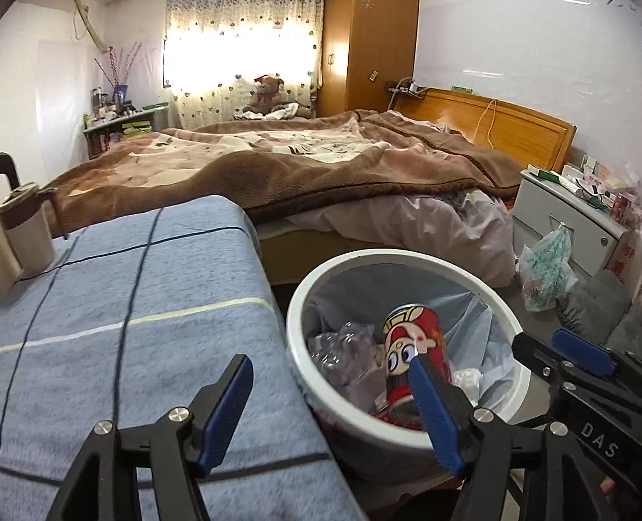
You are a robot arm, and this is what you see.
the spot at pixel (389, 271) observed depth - 13.4 in.
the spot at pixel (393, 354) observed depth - 7.8 in.
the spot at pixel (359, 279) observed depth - 13.1 in.
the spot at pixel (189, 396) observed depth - 6.7 in.
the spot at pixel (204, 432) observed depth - 2.5 in.
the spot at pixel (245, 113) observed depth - 88.5 in.
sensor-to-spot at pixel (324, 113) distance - 91.4 in.
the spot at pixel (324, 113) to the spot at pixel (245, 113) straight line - 28.2 in.
